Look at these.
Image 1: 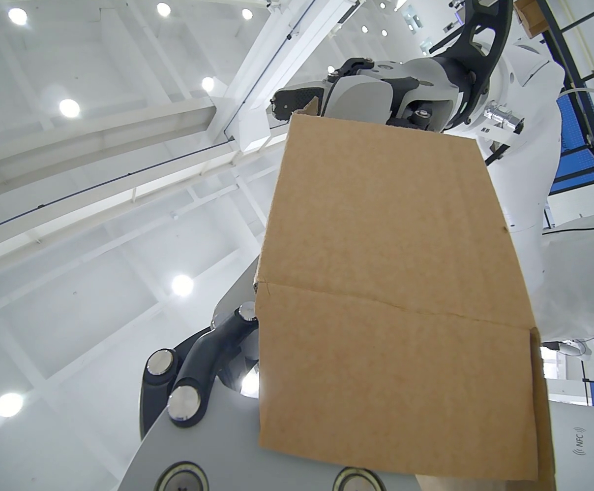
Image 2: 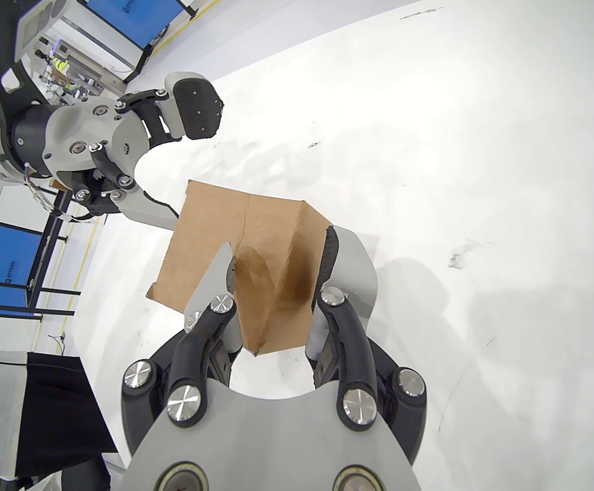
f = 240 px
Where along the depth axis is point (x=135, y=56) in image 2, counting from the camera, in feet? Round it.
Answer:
10
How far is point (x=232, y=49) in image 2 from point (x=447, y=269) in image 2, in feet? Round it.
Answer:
7
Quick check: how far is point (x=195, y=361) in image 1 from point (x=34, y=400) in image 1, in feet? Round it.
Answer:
15
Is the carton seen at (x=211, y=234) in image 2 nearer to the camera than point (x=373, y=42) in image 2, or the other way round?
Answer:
carton seen at (x=211, y=234) in image 2
